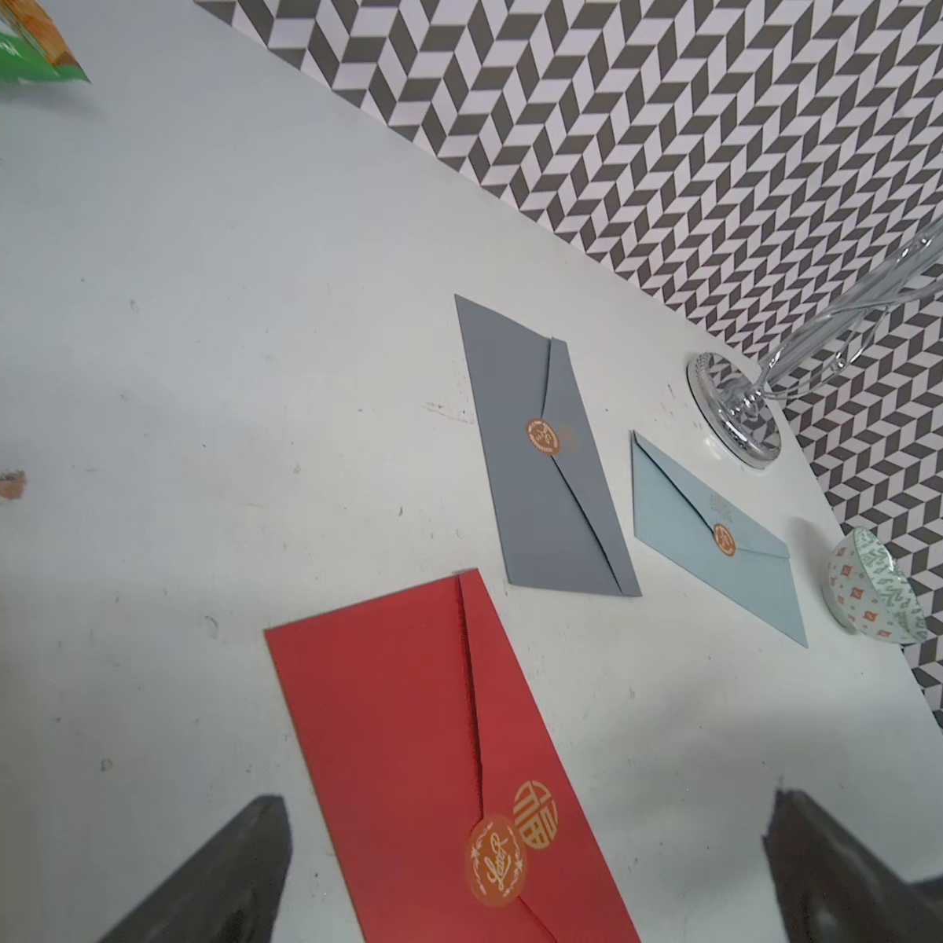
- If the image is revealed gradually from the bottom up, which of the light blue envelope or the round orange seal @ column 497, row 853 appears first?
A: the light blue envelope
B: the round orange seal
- B
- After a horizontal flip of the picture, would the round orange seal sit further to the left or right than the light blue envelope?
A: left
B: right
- B
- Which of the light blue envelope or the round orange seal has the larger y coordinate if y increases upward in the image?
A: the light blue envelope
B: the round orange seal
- A
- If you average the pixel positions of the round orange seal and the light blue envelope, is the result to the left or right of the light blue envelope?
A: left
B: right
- A
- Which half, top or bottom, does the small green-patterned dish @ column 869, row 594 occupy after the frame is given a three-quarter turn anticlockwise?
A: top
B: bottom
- B
